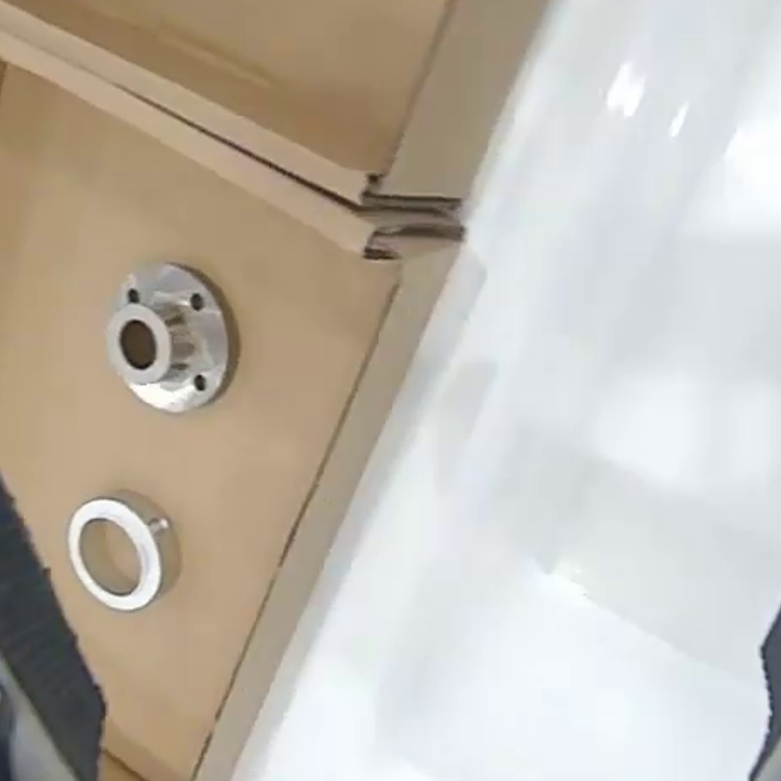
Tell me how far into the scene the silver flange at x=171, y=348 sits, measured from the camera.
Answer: 29.1 centimetres.
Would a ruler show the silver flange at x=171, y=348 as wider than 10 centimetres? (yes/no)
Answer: No.
